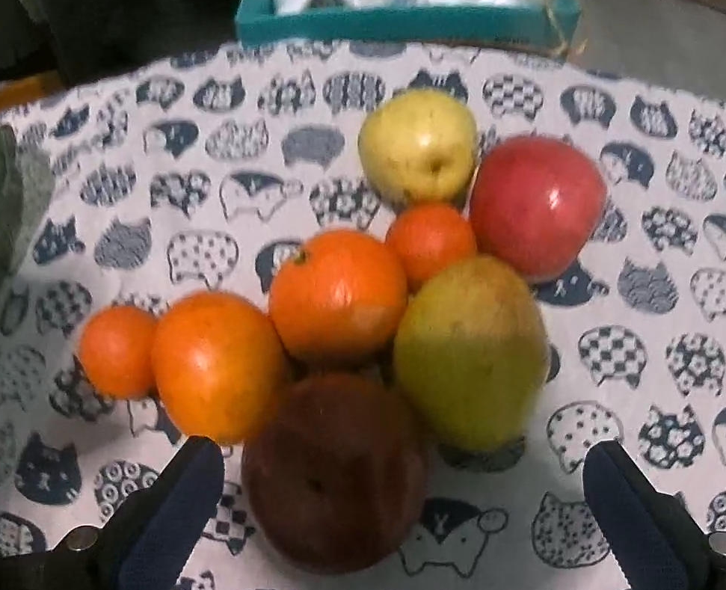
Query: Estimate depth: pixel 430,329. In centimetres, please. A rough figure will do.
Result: Approx. 17 cm.
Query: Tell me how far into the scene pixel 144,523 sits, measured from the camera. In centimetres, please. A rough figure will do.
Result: Approx. 7 cm.
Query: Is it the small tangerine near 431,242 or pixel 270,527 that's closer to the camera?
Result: Pixel 270,527.
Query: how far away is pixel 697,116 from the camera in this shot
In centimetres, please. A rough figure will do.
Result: Approx. 26 cm.
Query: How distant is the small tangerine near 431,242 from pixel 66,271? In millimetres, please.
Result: Approx. 213 mm.
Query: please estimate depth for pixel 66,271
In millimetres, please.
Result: Approx. 238 mm.
